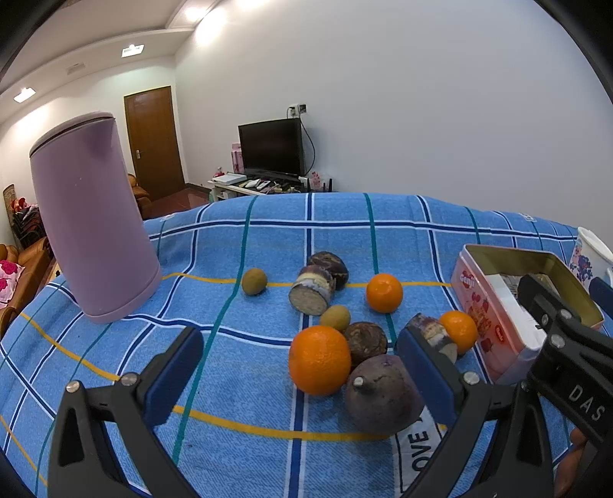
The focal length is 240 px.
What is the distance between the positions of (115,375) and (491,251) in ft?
1.367

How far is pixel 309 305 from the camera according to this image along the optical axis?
20.8 cm

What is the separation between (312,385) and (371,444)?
58 mm

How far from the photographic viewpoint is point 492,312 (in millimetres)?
151

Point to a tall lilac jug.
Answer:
(90,226)

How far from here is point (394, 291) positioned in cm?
19.8

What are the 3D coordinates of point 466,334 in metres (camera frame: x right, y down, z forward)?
(0.132, 0.057, 0.146)

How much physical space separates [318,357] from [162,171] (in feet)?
14.799

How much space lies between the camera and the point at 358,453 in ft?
0.346

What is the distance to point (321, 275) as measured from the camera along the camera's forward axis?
21.3 centimetres

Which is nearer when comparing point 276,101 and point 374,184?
point 374,184

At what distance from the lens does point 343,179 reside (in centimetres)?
155.0

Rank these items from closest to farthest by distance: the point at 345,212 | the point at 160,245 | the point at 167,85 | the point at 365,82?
1. the point at 345,212
2. the point at 160,245
3. the point at 365,82
4. the point at 167,85

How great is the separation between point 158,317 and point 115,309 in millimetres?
64

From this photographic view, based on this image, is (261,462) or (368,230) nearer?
(261,462)

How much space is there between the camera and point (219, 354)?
0.566ft

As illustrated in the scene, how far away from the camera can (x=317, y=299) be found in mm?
200

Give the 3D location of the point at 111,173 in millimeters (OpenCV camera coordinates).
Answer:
(-202, -95, 177)
